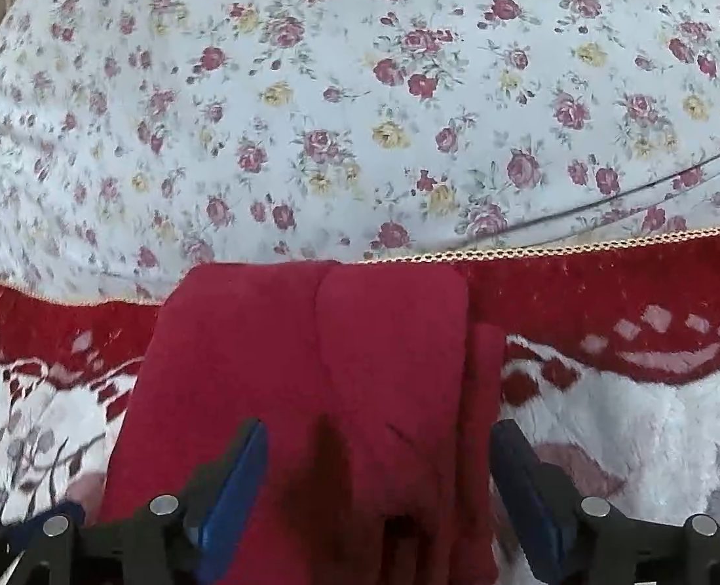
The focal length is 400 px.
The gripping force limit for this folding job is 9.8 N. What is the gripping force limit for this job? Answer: 9.8 N
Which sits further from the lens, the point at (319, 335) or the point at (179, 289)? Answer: the point at (179, 289)
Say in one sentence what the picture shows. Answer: A folded dark red cloth lies on patterned bedding, with the two jaws of a gripper reaching in from the bottom of the view.
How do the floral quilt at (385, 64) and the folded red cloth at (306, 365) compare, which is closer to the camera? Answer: the folded red cloth
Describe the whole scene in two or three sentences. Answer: A folded red cloth rests on a red and white patterned, plush-looking fabric. Behind it is a pale fabric printed with flowers, with a gold-coloured trim along its lower edge. Two dark gripper fingers with blue inner sides are at the bottom of the view.
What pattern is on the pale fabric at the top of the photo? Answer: Pink and yellow flowers
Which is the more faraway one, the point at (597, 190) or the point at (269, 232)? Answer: the point at (269, 232)
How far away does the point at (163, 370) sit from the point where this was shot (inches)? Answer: approx. 7.9 in
